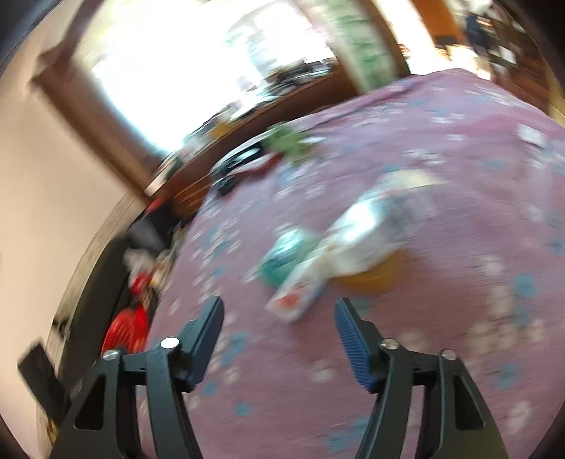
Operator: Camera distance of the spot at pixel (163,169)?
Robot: Approximately 41.0 inches.
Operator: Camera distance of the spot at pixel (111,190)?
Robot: Approximately 52.0 inches.
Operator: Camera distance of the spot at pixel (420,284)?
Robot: Approximately 6.3 inches.
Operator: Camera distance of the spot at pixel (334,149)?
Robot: Approximately 15.1 inches.
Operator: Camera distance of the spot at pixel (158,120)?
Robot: Approximately 40.5 inches.
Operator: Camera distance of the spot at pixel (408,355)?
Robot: Approximately 2.5 inches.
